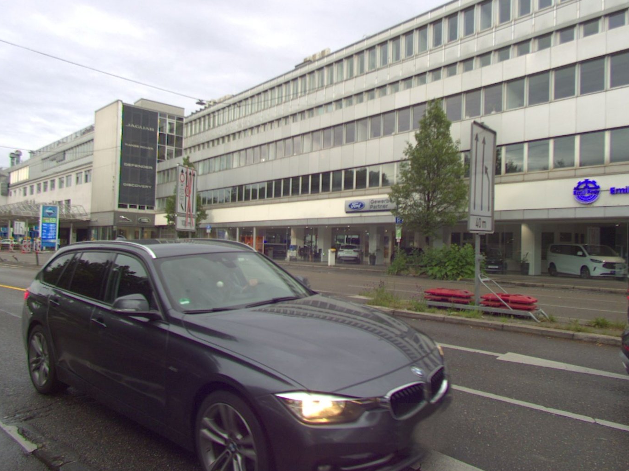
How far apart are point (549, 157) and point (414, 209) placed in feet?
23.6

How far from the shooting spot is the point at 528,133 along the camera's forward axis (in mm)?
24765

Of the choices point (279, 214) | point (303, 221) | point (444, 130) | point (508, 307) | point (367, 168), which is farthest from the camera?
point (279, 214)

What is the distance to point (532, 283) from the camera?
20812mm

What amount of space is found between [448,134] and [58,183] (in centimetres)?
6985

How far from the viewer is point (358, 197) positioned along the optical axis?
33.6 metres

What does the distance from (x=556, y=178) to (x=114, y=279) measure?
79.3 ft

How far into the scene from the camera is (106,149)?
59580 millimetres

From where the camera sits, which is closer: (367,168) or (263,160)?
(367,168)

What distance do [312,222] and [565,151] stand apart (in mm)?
18435

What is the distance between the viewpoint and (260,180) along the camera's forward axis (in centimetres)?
4298

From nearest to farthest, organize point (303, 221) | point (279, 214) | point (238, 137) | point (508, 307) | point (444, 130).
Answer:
point (508, 307) < point (444, 130) < point (303, 221) < point (279, 214) < point (238, 137)

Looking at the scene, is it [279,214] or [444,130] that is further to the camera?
[279,214]

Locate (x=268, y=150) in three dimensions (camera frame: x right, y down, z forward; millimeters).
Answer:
(-4340, -7766, 42731)

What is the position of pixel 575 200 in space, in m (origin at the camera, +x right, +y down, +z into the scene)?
(12.74, -1.67, 22.95)

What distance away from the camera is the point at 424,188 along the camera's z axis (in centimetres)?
2581

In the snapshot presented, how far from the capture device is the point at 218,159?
50555 mm

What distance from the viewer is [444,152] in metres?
25.0

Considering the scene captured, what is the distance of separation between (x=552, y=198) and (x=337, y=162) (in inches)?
628

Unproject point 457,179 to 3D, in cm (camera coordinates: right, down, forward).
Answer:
(762, -293, 2484)

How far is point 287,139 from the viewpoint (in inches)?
1584

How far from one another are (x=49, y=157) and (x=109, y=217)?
30222 millimetres
